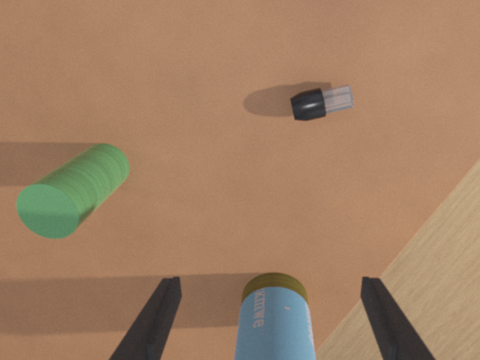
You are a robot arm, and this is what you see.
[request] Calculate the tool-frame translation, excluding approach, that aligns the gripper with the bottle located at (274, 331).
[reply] 0.1 in right, 2.7 in down.
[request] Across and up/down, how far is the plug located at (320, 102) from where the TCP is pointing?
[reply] 1.0 in right, 2.0 in up.
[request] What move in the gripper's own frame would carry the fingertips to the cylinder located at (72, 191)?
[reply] 3.5 in left, 0.7 in up, 1.7 in forward.
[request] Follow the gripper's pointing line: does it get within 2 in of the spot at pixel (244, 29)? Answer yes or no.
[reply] No.
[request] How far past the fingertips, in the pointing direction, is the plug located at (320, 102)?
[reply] 3.2 in.
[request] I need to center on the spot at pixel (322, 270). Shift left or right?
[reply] Right.
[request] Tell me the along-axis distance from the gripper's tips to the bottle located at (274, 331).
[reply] 1.9 in.
